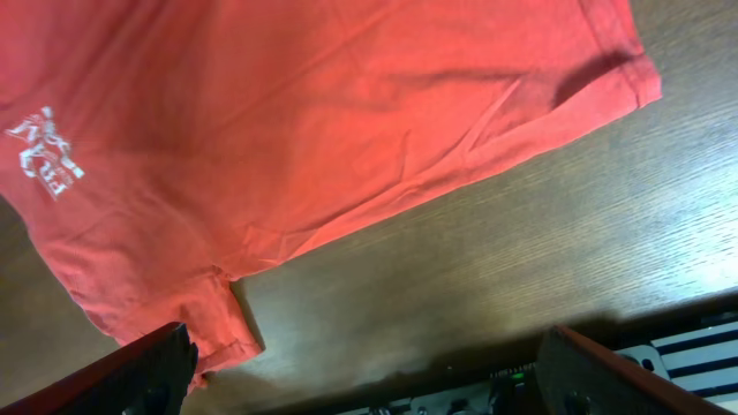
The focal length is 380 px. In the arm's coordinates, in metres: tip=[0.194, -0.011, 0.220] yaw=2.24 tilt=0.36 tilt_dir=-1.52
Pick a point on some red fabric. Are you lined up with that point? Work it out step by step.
Red fabric: at (245, 126)
Spot straight below the gripper: (448, 189)
Offset right in the image: about -0.190 m
Offset up in the image: about 0.050 m
Image right, in the arm's axes = (cos(yaw), sin(yaw)) = (cos(2.24), sin(2.24)) = (-0.620, 0.784)
Image up, in the arm's axes = (-sin(yaw), cos(yaw)) = (-0.784, -0.620)
Move = offset right * image right + offset up * image up = -0.190 * (-0.620, 0.784) + 0.050 * (-0.784, -0.620) = (0.079, -0.180) m
Goal = tip + move = (0.194, -0.011) + (0.079, -0.180) = (0.273, -0.191) m
Length of the move = sqrt(0.079^2 + (-0.180)^2) = 0.197 m
Lined up (within 0.02 m)? 0.197 >= 0.02, so no
